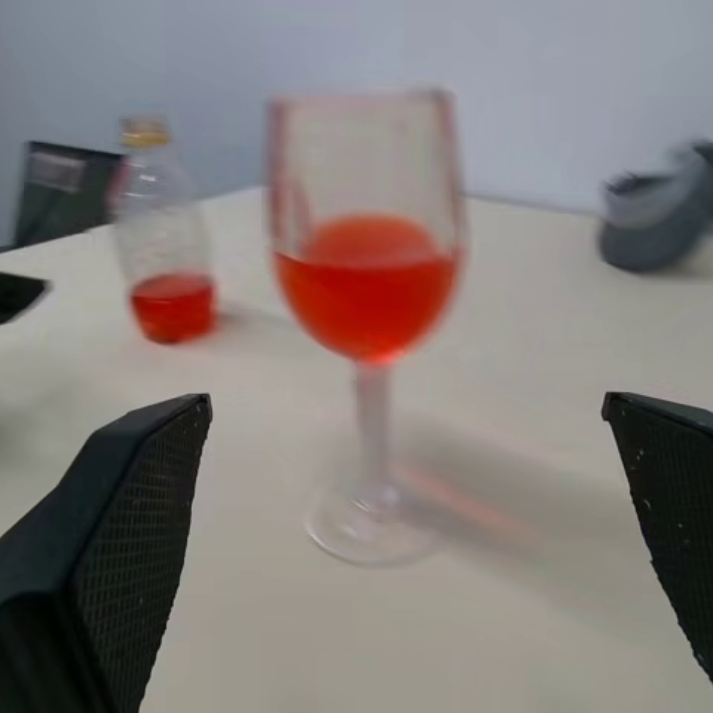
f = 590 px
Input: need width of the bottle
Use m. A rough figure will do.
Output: 0.06m.
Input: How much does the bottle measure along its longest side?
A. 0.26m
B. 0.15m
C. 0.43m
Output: B
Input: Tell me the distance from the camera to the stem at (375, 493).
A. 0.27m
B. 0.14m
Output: A
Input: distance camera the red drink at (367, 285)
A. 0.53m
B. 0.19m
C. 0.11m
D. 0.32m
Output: B
